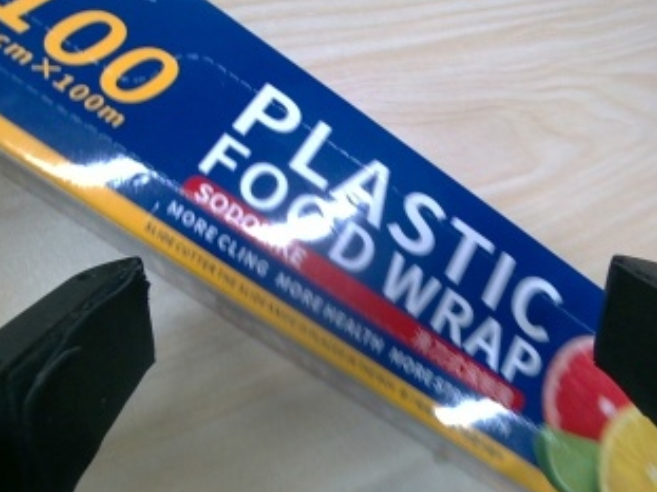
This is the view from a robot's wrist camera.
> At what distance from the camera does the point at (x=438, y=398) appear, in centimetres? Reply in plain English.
The picture puts the point at (x=438, y=398) at a depth of 13.3cm.
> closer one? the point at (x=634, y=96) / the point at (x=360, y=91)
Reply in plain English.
Looking at the point at (x=634, y=96) and the point at (x=360, y=91), the camera sits closer to the point at (x=360, y=91).
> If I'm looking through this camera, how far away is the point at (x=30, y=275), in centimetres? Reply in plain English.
The depth of the point at (x=30, y=275) is 12.8cm.
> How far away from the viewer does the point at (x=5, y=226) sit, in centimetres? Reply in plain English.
The estimated depth of the point at (x=5, y=226) from the camera is 12.9cm.
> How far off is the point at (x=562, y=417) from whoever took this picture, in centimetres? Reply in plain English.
In this image, the depth of the point at (x=562, y=417) is roughly 14.1cm.
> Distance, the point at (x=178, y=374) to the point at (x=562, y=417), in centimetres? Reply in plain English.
Straight-line distance, the point at (x=178, y=374) to the point at (x=562, y=417): 11.7cm.
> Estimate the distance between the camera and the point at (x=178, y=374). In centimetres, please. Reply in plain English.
The z-distance from the camera to the point at (x=178, y=374) is 13.3cm.
